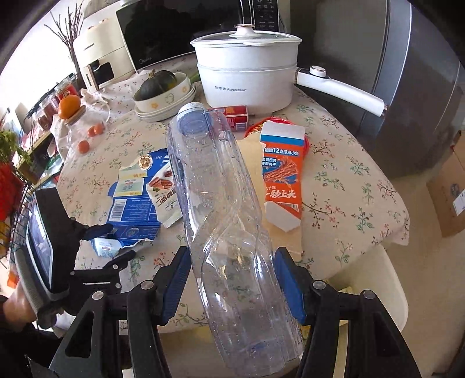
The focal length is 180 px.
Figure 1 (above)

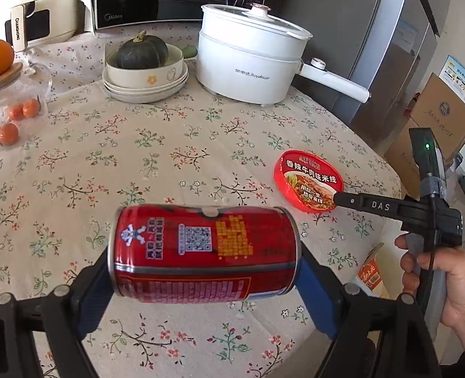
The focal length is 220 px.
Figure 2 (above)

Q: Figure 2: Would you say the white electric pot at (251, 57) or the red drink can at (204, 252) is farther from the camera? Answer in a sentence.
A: The farther one is the white electric pot.
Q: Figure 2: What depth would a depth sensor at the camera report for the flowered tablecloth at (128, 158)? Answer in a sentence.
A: It's roughly 288 millimetres from the lens.
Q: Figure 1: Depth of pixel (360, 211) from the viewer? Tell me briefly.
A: 226 millimetres from the camera.
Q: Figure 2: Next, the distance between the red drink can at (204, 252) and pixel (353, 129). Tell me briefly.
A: Approximately 732 millimetres.
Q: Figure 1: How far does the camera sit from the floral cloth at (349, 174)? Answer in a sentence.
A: I'd estimate 262 millimetres.
